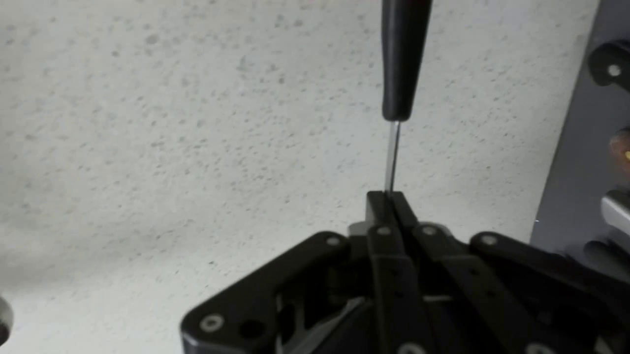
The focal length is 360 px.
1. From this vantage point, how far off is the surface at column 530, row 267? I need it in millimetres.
Roughly 106 millimetres.
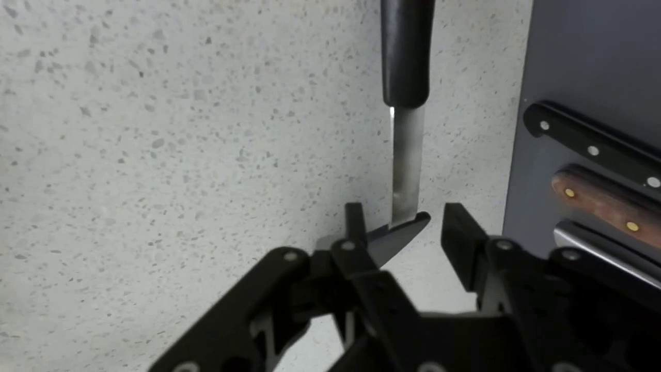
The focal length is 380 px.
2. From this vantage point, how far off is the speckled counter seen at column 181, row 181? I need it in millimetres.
Roughly 185 millimetres.
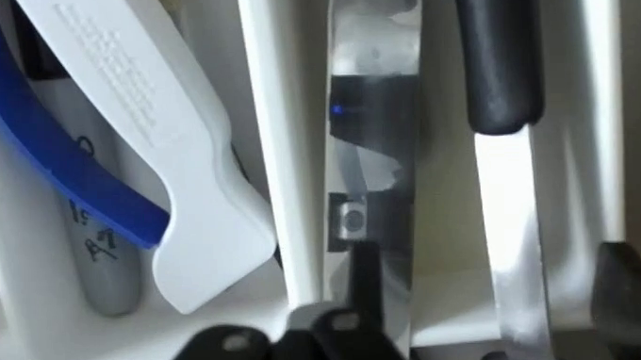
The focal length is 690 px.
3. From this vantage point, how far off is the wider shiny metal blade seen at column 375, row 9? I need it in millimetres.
Roughly 207 millimetres.
